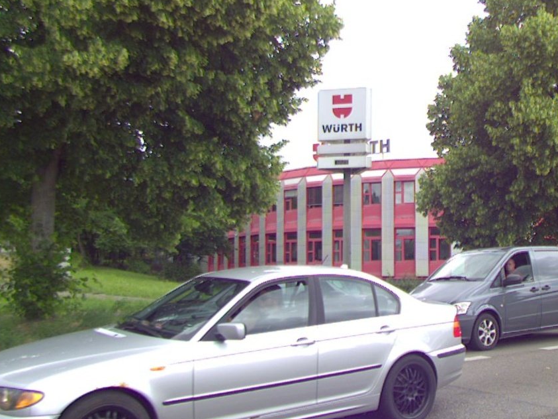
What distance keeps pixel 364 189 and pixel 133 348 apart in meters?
37.3

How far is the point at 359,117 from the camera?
2695 cm

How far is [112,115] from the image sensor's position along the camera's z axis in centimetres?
1104

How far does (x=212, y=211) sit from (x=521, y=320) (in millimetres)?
5971

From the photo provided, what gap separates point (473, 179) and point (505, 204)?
115 cm

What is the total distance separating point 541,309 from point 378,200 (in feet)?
103

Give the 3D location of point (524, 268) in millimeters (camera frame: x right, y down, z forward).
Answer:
(4736, 1080, 12134)

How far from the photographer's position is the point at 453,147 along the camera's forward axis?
62.2ft

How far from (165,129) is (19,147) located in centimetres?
241

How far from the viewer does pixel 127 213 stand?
15.1m

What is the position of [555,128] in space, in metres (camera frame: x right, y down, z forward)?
(6.62, -1.90, 15.12)

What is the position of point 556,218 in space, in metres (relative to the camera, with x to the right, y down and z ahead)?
(9.06, 0.26, 20.49)

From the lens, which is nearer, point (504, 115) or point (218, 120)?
point (218, 120)

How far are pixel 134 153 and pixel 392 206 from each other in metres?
29.4

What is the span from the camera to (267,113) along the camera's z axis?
13.4m

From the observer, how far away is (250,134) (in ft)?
41.0

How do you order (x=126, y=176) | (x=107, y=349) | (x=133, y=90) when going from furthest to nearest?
(x=126, y=176)
(x=133, y=90)
(x=107, y=349)

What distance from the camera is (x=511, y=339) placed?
1213 cm

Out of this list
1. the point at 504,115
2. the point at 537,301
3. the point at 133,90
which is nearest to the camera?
the point at 133,90

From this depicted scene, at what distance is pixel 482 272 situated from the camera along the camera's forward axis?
1167 cm

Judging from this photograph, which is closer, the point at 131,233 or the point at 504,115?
the point at 131,233

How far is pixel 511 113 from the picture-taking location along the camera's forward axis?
17.3 meters

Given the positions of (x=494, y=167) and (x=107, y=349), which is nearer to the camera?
(x=107, y=349)
